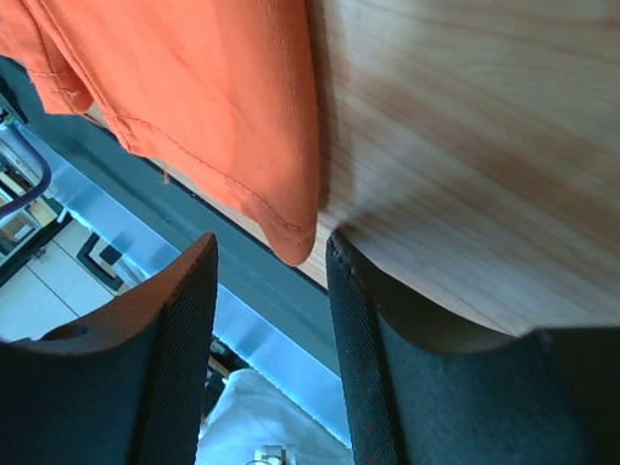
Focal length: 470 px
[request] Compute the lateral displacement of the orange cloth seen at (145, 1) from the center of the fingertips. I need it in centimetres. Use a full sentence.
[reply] Relative to the jaws, the side-to-side position of the orange cloth seen at (145, 1) is 2.8 centimetres to the left.
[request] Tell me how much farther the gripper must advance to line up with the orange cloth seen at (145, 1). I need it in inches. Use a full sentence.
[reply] In the gripper's forward direction, the gap from the tips to the orange cloth seen at (145, 1) measures 0.6 inches.
